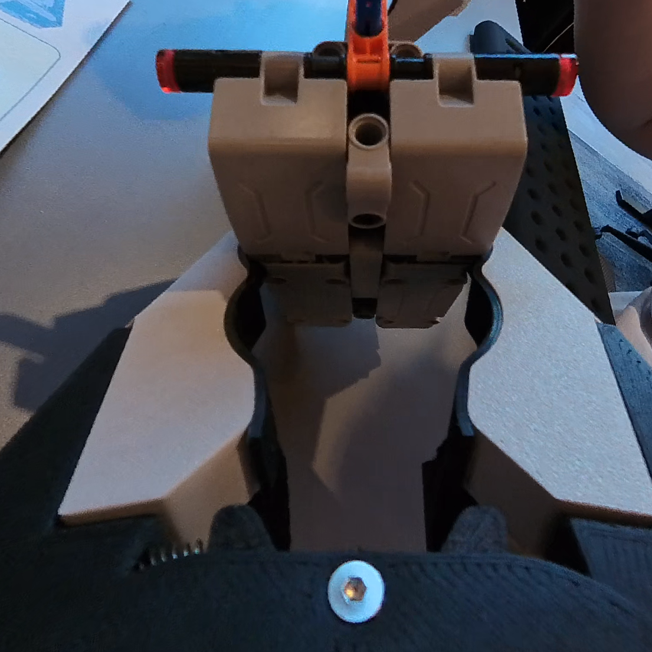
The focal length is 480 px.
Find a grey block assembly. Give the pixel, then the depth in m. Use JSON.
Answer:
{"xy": [364, 172], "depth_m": 0.077}

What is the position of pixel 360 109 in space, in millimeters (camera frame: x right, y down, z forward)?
(7, -43, 88)

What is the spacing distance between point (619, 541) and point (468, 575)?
2.1 cm

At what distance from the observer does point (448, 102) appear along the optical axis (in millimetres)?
81

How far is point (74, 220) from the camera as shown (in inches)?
6.29

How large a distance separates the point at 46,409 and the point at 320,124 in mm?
64

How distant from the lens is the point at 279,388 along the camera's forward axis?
0.176m

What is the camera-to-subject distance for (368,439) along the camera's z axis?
18.7cm

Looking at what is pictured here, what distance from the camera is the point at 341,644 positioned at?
51 mm

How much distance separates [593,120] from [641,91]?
2.861m

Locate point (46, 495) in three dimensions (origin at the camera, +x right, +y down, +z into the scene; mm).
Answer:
(-37, 22, 71)

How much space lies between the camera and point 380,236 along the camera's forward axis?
10.4 centimetres

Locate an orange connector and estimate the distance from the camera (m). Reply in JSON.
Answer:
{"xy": [366, 56], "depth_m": 0.083}

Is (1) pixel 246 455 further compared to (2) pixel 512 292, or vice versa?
(2) pixel 512 292

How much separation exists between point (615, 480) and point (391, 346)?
146 millimetres

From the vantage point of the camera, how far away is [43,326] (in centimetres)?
14.5

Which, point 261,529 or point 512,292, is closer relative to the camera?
point 261,529

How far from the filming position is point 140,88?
7.47 inches
